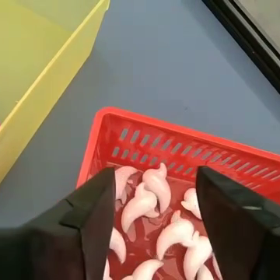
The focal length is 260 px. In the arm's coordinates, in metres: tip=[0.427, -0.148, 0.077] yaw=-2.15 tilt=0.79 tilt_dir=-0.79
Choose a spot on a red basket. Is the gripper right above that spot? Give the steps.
Red basket: pixel (211, 152)
Going straight down, the gripper lands at: (127, 207)
Gap right in the picture ≈ 0.048 m
Gap up in the picture ≈ 0.031 m
Picture right, in the arm's axes = (cos(yaw), sin(yaw)) = (cos(-2.15), sin(-2.15)) = (-0.547, -0.837)
Picture up, in the arm's axes = (-sin(yaw), cos(yaw)) = (0.837, -0.547)
Move = gap right * picture right + gap up * picture up = 0.048 * (-0.547, -0.837) + 0.031 * (0.837, -0.547) = (0.000, -0.057) m
New position = tip + move = (0.427, -0.148) + (0.000, -0.057) = (0.427, -0.205) m
Distance to move = sqrt(0.000^2 + (-0.057)^2) = 0.057 m
Lined up (within 0.02 m)? 0.057 >= 0.02, so no
